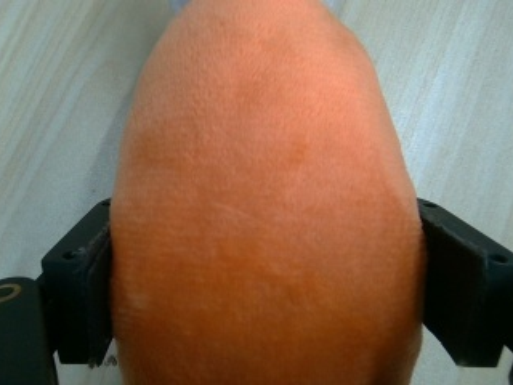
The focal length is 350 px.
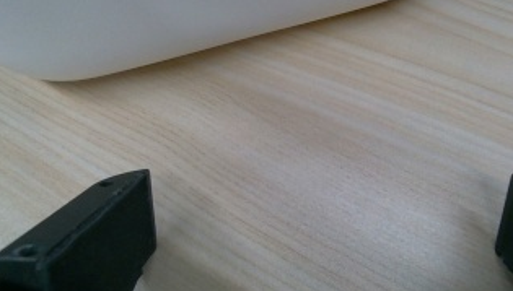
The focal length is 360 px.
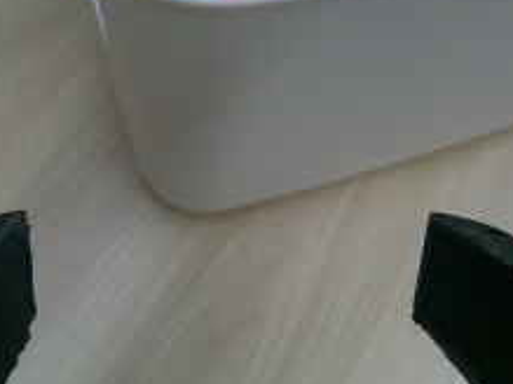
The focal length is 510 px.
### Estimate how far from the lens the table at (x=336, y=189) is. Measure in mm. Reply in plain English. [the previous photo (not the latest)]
The picture puts the table at (x=336, y=189) at a depth of 133 mm.

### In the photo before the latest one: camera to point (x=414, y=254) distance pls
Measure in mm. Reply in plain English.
From where the picture was taken, point (x=414, y=254) is about 118 mm away.

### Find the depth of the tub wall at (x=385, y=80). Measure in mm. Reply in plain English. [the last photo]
The camera's distance to the tub wall at (x=385, y=80) comes out to 197 mm.

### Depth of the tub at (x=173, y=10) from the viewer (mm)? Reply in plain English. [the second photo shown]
The depth of the tub at (x=173, y=10) is 139 mm.

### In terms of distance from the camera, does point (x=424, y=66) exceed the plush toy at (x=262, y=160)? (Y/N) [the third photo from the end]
Y

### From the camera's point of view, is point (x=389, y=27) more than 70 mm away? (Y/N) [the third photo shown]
Y

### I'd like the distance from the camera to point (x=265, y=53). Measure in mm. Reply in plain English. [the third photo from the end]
Point (x=265, y=53) sits 69 mm from the camera.

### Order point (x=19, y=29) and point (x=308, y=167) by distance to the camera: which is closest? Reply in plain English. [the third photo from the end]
Looking at point (x=19, y=29) and point (x=308, y=167), the camera sits closer to point (x=308, y=167).

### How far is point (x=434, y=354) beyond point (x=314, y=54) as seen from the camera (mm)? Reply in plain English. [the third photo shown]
The distance from the camera to point (x=434, y=354) exceeds that to point (x=314, y=54) by 76 mm.

